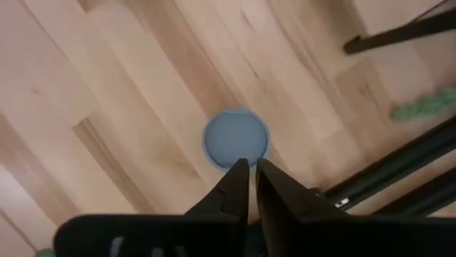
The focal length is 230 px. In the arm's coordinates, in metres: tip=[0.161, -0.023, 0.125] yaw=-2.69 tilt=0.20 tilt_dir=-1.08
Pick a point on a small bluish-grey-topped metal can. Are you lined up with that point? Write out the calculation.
Small bluish-grey-topped metal can: at (236, 138)
Where the gripper would land: (240, 124)
Gap right in the picture ≈ -0.003 m
Gap up in the picture ≈ -0.015 m
Picture right, in the arm's axes = (cos(yaw), sin(yaw)) = (cos(-2.69), sin(-2.69)) = (-0.900, -0.436)
Picture up, in the arm's axes = (-sin(yaw), cos(yaw)) = (0.436, -0.900)
Move = gap right × picture right + gap up × picture up = -0.003 × (-0.900, -0.436) + (-0.015) × (0.436, -0.900) = (-0.004, 0.015) m
Goal = tip + move = (0.161, -0.023) + (-0.004, 0.015) = (0.157, -0.008) m
Distance to move = √((-0.004)² + 0.015²) = 0.016 m
Lined up (within 0.02 m)? 0.016 < 0.02, so yes
